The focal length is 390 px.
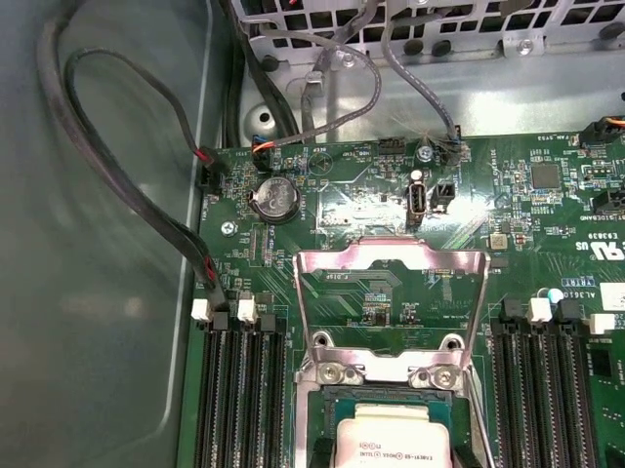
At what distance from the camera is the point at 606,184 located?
0.546 ft

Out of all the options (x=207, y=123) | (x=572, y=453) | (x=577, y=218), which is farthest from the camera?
(x=207, y=123)

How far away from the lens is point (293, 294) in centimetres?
17.3

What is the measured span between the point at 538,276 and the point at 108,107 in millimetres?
184

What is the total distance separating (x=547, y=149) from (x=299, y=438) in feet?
0.545

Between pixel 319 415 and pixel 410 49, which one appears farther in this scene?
pixel 410 49

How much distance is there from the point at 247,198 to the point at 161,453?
120 mm

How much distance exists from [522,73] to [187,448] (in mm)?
241

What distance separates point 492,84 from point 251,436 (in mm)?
202

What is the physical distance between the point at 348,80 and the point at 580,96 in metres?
0.116

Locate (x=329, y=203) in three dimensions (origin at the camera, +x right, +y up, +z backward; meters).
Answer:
(0.008, 0.016, -0.179)

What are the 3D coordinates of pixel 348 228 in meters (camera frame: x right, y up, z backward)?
(0.016, 0.005, -0.176)

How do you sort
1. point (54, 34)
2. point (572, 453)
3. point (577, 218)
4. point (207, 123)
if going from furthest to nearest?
point (207, 123), point (577, 218), point (572, 453), point (54, 34)

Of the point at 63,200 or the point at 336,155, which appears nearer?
the point at 63,200

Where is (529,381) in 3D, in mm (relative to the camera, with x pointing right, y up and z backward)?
(84, -55, -148)

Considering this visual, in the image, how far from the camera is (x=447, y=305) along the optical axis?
16.4 cm

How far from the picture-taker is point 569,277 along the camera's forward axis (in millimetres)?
161

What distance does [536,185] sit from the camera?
0.558 ft

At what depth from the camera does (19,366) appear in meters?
0.106

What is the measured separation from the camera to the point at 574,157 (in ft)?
0.559

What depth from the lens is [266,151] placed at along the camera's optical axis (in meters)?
0.183

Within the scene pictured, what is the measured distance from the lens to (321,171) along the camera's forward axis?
18.3cm

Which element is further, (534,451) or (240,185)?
(240,185)
